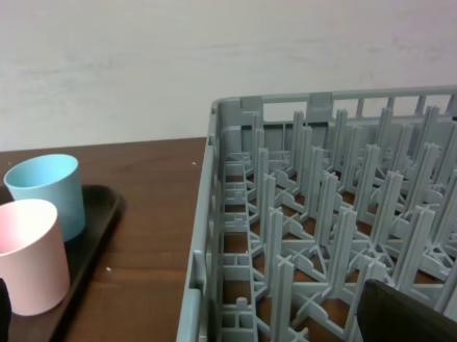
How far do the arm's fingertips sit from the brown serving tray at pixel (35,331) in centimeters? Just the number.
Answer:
24.9
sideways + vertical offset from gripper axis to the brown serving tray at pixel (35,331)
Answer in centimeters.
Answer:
left: 13.1, then down: 16.2
